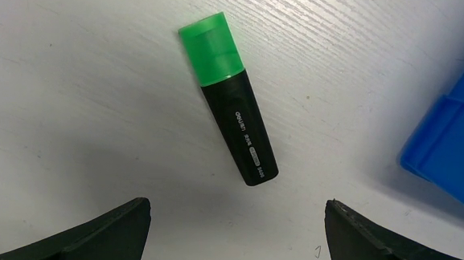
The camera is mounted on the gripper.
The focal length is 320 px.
Side to side, the width of the green-capped black marker is about 1.0 inches.
The overall length of the green-capped black marker works out to 4.1 inches.
Looking through the camera, the blue tray is about 7.3 inches away.
The camera sees the green-capped black marker at a depth of 6.5 inches.
